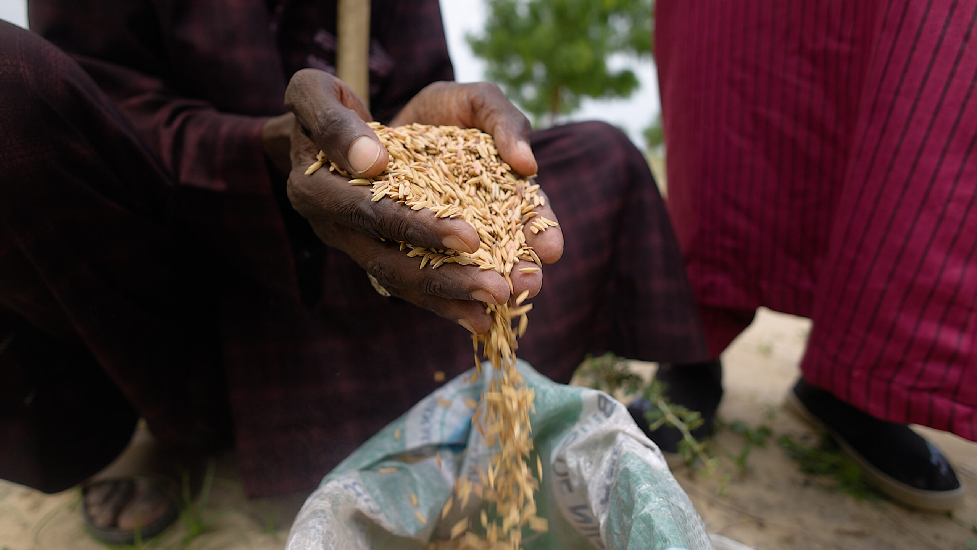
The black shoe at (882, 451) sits 81 centimeters from the camera.
